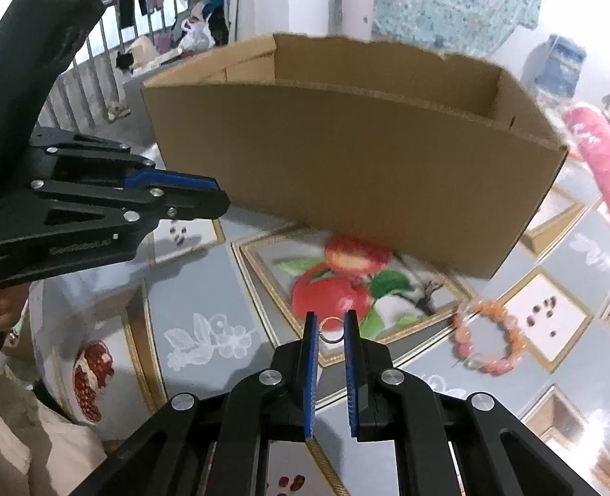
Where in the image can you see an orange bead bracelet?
(487,337)

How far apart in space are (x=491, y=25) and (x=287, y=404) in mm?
1954

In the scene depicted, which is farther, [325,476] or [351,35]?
[351,35]

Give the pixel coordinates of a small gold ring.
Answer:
[330,331]

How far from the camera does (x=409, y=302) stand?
0.592 ft

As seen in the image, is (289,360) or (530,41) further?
(530,41)

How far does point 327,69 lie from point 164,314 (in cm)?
32.0

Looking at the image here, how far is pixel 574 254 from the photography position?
0.178 meters

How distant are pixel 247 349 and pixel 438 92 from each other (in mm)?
319

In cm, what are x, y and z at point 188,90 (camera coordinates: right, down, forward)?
(-8.3, -10.8, 16.9)

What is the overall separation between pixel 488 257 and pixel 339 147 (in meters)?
0.121

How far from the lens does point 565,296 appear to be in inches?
6.10

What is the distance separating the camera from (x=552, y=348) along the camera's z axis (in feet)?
0.441

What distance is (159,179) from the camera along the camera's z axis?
15.7 cm

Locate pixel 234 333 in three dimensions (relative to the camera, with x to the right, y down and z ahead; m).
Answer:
(-0.046, 0.054, 0.176)

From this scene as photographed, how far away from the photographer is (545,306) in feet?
0.512

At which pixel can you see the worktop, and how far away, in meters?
[196,300], 0.192 meters

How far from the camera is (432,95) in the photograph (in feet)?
0.906

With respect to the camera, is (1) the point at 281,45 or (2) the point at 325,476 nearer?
(2) the point at 325,476

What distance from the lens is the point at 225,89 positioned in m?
0.157
